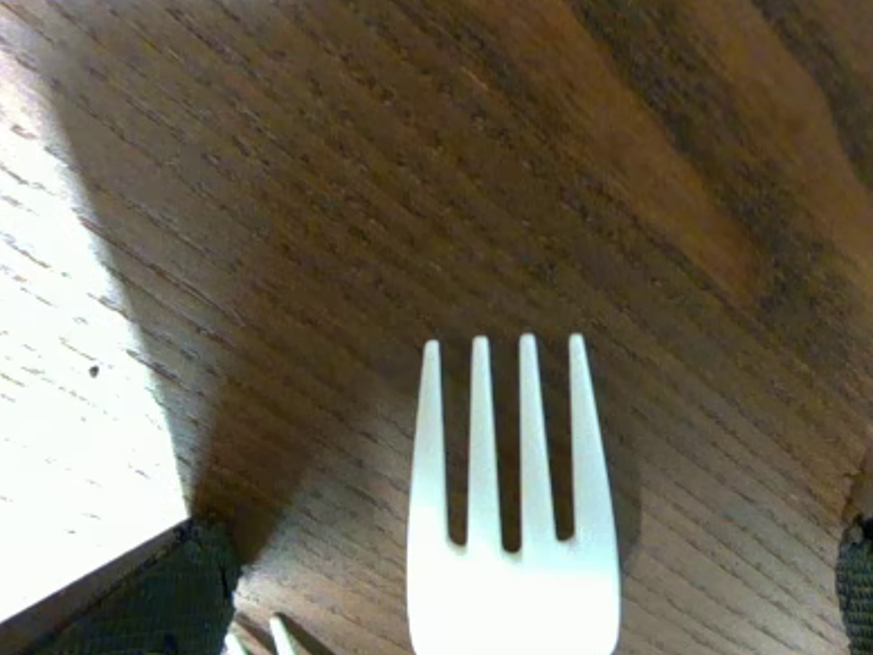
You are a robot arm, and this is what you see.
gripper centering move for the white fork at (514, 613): Left 0.1cm, down 0.4cm
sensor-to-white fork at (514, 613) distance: 9.2cm
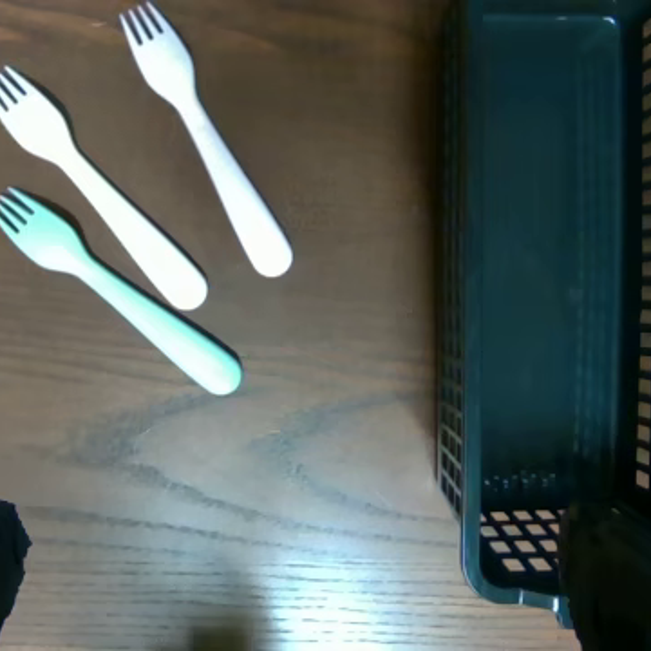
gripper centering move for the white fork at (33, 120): Left 13.0cm, up 3.5cm
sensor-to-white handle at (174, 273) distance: 31.1cm
